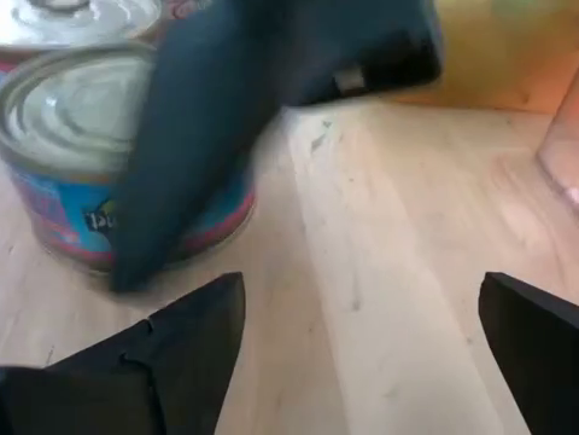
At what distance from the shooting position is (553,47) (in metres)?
0.201

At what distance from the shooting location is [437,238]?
0.527 ft

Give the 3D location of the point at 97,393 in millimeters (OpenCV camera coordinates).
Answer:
(-24, 22, 50)

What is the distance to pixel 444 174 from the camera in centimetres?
19.3

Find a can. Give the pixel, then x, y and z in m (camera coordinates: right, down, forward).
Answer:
(44,181), at (-0.064, -0.009, 0.108)

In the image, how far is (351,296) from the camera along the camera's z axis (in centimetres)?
13.7

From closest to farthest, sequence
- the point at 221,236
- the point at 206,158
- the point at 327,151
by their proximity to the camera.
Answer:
the point at 206,158 < the point at 221,236 < the point at 327,151

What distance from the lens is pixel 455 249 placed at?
0.515 feet

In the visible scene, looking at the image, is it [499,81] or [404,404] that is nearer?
[404,404]

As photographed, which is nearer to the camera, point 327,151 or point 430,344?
point 430,344

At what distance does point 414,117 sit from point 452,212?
8.0cm

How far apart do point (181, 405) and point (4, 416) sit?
3.7 cm

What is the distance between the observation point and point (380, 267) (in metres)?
0.147

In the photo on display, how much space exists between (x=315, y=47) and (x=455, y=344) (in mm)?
102

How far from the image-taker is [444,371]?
0.119 m

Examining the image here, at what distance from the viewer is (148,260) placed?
0.072 m

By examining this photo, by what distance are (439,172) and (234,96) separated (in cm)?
15.0

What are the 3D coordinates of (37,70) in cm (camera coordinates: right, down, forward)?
(-7.9, -4.6, 13.0)
